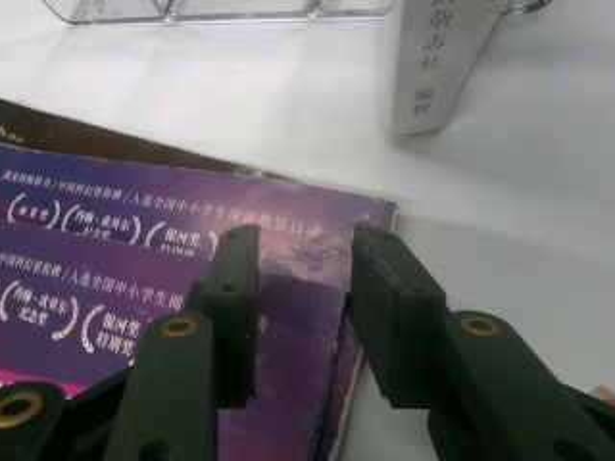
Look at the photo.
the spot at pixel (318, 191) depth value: 12.4 cm
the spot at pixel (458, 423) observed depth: 6.3 cm
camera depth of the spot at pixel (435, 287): 7.3 cm
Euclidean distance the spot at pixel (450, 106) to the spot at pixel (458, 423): 8.8 cm
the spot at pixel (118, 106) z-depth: 18.4 cm
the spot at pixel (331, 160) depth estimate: 13.9 cm
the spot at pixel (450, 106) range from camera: 12.1 cm
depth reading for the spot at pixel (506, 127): 12.5 cm
